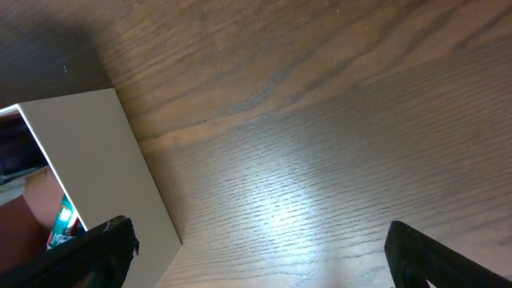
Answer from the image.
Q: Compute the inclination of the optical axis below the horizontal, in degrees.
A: 69°
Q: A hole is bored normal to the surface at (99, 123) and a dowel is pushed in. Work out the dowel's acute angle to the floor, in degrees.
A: 1°
